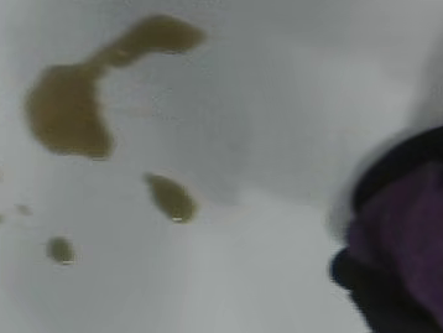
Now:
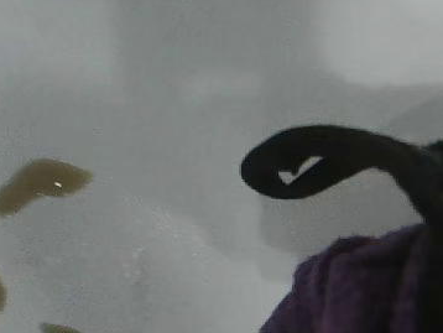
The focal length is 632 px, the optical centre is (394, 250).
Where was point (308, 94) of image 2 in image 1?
out of view
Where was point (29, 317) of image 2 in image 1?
[134, 166]
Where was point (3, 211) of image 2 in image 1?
[115, 62]
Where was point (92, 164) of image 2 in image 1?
[207, 22]
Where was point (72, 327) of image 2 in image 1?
[174, 178]
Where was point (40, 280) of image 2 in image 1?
[147, 132]
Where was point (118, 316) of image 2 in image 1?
[219, 174]
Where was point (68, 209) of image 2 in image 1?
[179, 67]
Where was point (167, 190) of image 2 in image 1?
[277, 59]
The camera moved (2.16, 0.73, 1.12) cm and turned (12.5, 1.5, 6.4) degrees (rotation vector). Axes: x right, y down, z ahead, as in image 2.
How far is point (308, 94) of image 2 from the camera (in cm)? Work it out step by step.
Match in image 1: out of view, so can't triangulate
Depth ≈ 16.6 cm
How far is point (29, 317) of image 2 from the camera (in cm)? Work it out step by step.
Match in image 1: (134, 166)
Lens distortion: too large to triangulate
Depth ≈ 19.9 cm
